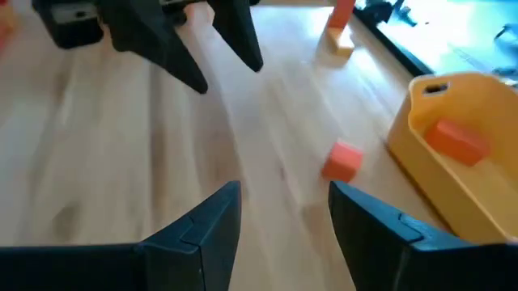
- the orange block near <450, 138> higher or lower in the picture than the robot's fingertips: Higher.
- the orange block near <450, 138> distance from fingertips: 29cm.
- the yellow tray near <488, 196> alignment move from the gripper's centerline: Right by 24cm / down by 10cm.
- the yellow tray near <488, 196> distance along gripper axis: 16cm.
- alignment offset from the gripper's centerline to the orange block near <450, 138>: Right by 21cm / down by 4cm.
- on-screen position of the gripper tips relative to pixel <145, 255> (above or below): Above.
